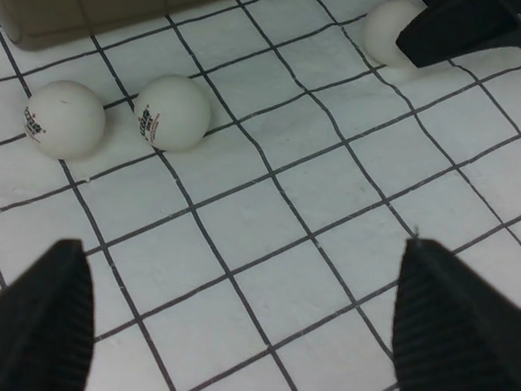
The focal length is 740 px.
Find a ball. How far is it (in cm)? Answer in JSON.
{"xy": [65, 118], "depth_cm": 36.1}
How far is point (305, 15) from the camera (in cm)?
47.3
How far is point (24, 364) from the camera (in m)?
0.082
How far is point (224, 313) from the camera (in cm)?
34.8
